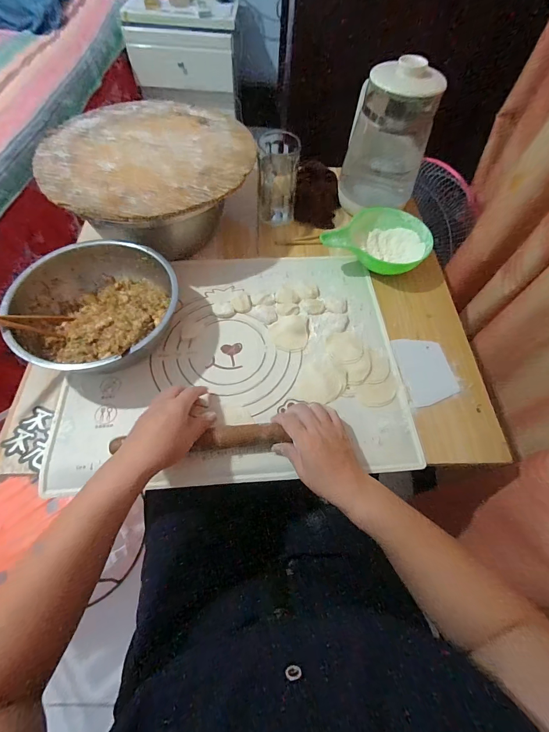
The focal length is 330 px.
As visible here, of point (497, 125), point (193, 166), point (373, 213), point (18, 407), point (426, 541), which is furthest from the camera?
point (497, 125)

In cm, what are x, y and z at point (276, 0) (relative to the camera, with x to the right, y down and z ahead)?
(0.9, -168.4, 151.3)

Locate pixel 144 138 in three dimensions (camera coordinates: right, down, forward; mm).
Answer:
(-226, -394, 569)

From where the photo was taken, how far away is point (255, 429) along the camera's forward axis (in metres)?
0.422

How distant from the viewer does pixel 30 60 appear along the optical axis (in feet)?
3.508

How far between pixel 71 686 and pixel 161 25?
7.179ft

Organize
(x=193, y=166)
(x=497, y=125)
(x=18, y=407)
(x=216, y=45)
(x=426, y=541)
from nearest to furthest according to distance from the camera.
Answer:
(x=426, y=541) < (x=18, y=407) < (x=193, y=166) < (x=497, y=125) < (x=216, y=45)

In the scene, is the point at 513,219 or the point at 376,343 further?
the point at 513,219

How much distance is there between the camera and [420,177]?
83.7 centimetres

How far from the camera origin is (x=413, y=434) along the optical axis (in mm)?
460

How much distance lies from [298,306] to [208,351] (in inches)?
6.73

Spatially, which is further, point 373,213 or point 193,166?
point 373,213

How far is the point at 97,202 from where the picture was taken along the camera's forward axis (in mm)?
483

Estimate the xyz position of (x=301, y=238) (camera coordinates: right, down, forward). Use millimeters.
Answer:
(54, -253, 652)

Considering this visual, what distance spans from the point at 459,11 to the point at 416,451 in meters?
1.007

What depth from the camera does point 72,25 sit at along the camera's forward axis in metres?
1.235

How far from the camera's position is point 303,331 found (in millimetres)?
532

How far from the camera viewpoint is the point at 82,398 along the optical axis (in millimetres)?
466

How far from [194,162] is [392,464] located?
56.1 cm

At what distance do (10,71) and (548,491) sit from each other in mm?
1722

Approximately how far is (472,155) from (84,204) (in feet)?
3.052

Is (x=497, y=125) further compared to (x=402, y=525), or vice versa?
(x=497, y=125)

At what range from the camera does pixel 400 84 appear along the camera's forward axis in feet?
1.699
